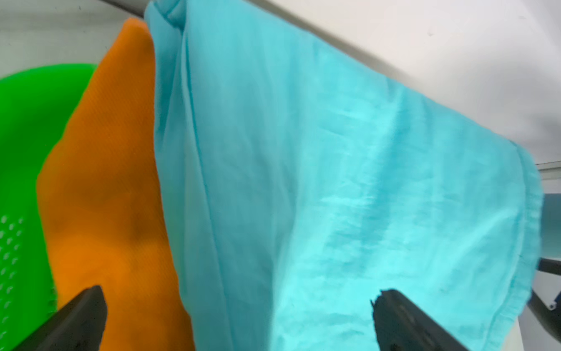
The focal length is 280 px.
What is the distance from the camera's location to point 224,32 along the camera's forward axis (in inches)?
4.13

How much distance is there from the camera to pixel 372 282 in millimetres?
165

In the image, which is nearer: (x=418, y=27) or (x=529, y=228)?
(x=529, y=228)

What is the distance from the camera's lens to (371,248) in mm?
164

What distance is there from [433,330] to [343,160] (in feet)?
0.27

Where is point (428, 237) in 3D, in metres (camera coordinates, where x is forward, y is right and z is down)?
(0.182, 0.086, 0.033)

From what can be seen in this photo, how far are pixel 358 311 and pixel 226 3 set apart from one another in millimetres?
158

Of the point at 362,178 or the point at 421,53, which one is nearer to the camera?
the point at 362,178

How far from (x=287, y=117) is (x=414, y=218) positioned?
10.1 cm

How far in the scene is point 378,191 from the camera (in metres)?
0.17

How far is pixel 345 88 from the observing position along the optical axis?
149mm

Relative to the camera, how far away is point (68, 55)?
0.626 ft

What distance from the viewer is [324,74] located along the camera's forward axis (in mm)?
141

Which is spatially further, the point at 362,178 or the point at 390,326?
the point at 362,178

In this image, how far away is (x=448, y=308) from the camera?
7.79 inches

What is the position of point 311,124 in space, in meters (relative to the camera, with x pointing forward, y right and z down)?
(0.136, 0.014, -0.023)

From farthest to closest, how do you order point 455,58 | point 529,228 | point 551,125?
point 551,125 → point 455,58 → point 529,228

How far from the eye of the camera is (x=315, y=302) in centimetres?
14.9

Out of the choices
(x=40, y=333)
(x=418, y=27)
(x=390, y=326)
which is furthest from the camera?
(x=418, y=27)

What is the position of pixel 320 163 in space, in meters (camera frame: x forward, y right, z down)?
(0.141, 0.019, -0.006)

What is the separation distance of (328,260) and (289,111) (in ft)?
0.24

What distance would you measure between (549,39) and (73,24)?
1.362 feet
